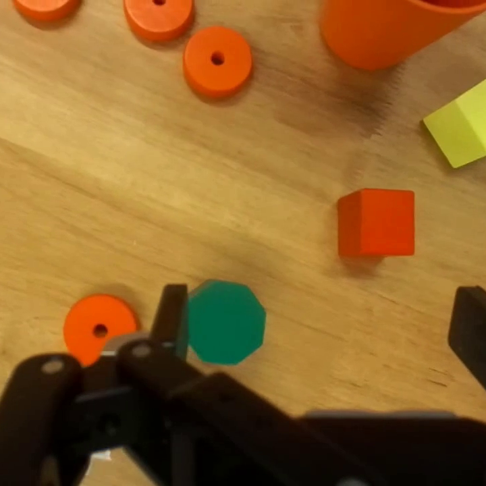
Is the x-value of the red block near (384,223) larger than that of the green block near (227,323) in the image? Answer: Yes.
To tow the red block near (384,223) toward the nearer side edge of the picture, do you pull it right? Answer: Yes.
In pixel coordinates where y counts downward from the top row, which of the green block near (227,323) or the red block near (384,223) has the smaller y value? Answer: The red block.
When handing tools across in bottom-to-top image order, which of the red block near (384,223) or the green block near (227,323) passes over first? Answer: The green block.
